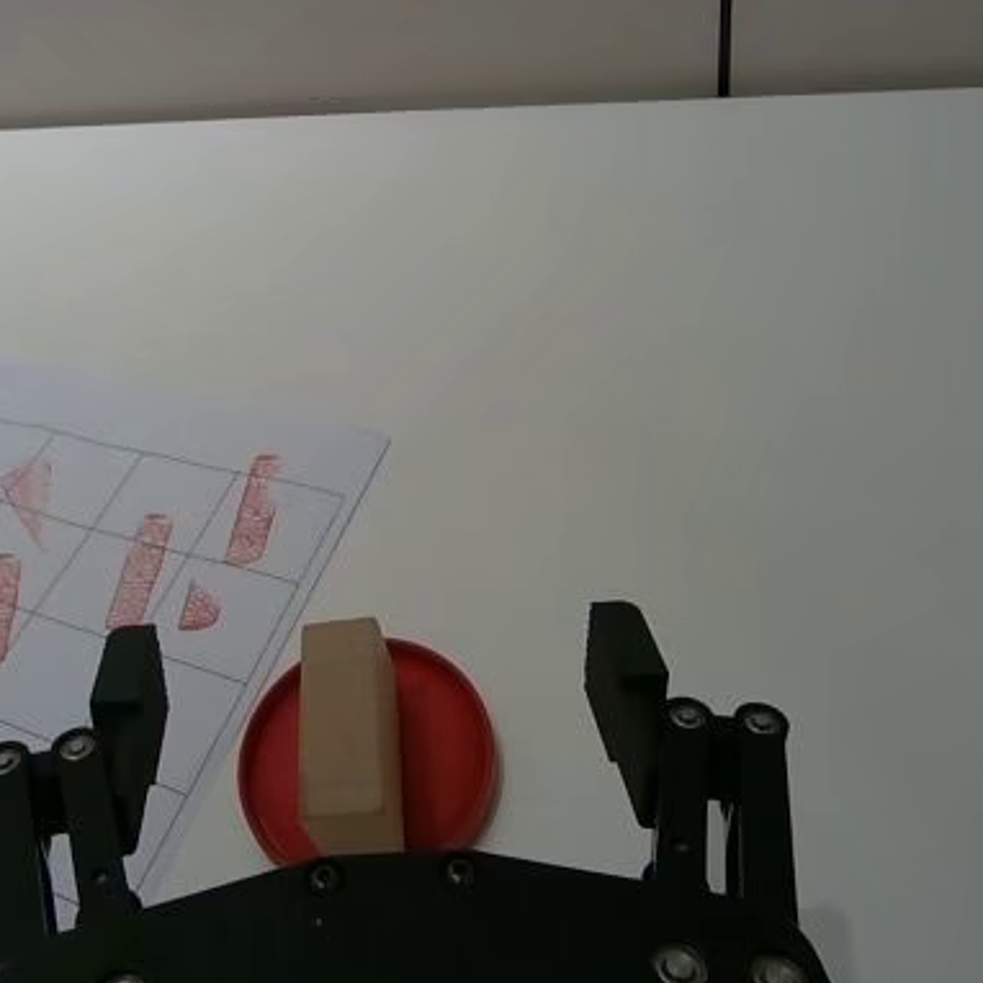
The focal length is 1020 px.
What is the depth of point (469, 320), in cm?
34.3
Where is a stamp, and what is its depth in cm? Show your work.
Pixel: (348, 739)
Edges: (299, 738), (397, 734)
Span in the image = √((397 − 299)² + (738 − 734)²) = 98 px
Physical span ≈ 2.2 cm
Depth = focal length × physical span ÷ span in the image = 1020 × 2.2 ÷ 98 = 22.9 cm
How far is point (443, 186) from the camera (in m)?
0.393
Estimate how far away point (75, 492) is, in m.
0.334
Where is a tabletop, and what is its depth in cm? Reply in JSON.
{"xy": [762, 361], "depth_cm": 30.2}
